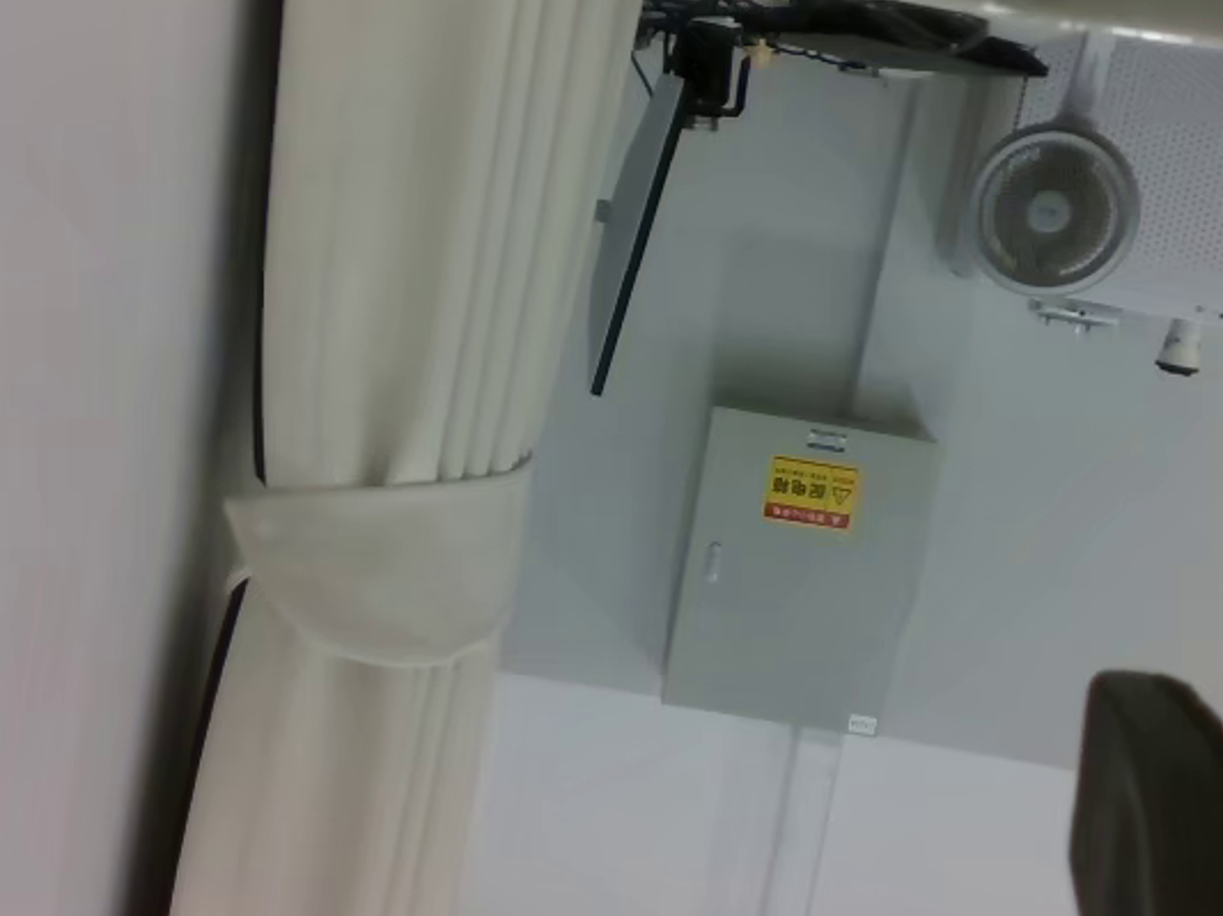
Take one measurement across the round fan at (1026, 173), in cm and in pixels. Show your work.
True size: about 25.9 cm
Edge pixels: (973, 183), (1120, 157)
Size in pixels = sqrt((1120 - 973)^2 + (183 - 157)^2) = 149 px
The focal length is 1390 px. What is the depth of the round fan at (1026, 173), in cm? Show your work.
Distance = focal length * true size / size in pixels = 1390 * 25.9 / 149 = 241.6 cm
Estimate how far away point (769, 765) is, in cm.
332.0
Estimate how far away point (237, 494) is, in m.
0.80
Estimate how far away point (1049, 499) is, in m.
3.17
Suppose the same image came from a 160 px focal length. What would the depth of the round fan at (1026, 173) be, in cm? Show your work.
Distance = focal length * true size / size in pixels = 160 * 25.9 / 149 = 27.8 cm
